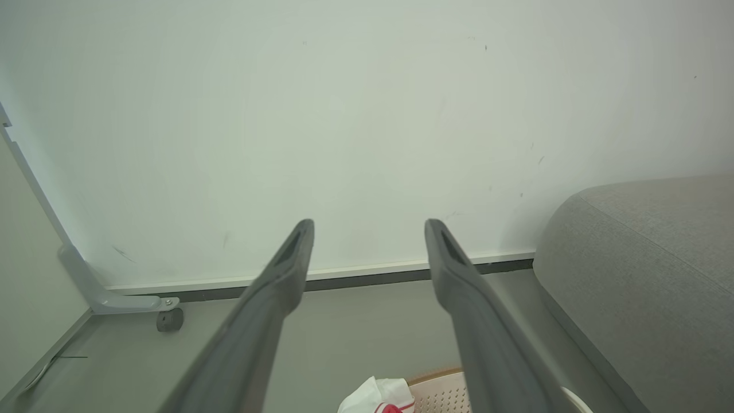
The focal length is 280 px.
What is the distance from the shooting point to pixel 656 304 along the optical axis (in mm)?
395

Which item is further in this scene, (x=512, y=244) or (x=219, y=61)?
(x=512, y=244)

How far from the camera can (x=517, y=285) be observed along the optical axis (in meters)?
0.774

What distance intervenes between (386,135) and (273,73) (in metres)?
0.257

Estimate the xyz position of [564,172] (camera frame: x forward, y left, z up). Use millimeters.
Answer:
(695, -498, 118)

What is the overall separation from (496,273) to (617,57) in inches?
23.39

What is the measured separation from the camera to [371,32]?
51.2cm

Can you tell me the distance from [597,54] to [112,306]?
4.059ft

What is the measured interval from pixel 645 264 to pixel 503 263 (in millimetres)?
394

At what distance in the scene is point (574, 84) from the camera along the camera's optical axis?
593mm

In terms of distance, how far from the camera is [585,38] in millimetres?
549

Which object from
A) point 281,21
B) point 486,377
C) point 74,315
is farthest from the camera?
point 74,315

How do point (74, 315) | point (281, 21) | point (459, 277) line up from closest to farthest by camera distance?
point (459, 277) → point (281, 21) → point (74, 315)

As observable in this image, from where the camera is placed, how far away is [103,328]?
0.668 m

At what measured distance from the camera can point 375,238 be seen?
0.725 metres

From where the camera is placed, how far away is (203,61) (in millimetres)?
504

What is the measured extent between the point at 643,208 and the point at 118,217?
108.6 cm

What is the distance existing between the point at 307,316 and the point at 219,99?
54.1 centimetres

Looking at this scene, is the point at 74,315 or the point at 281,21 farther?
the point at 74,315

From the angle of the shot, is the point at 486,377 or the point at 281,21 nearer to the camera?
the point at 486,377

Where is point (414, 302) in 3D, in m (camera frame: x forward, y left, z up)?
(0.749, -0.122, -0.228)

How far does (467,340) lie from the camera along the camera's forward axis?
0.073 m

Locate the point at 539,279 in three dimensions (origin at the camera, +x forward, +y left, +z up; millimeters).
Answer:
(643, -401, -143)
